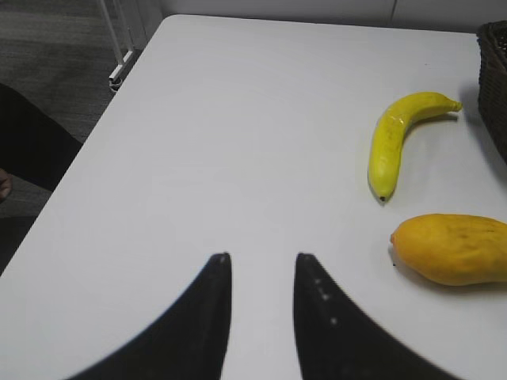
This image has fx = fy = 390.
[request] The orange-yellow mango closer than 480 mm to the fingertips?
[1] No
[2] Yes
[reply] 2
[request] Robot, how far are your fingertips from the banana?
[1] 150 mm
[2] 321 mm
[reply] 2
